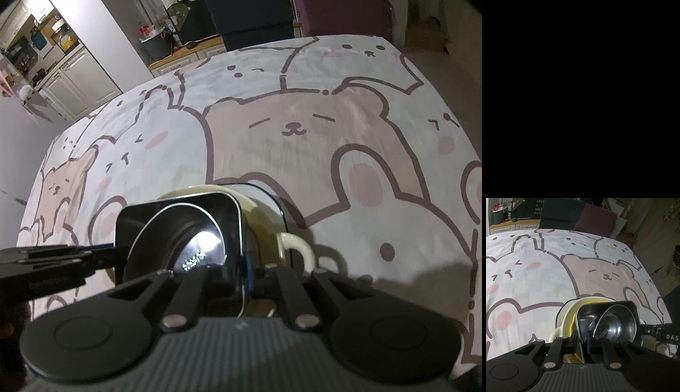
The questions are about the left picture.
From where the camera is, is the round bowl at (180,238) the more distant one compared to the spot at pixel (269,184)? no
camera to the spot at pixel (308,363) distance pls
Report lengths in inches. around 1.6 in
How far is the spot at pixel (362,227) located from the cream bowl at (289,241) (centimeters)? around 10.9 cm
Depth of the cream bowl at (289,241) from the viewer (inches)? around 7.3 in
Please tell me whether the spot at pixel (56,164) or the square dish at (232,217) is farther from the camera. the spot at pixel (56,164)
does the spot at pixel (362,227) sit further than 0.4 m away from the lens no
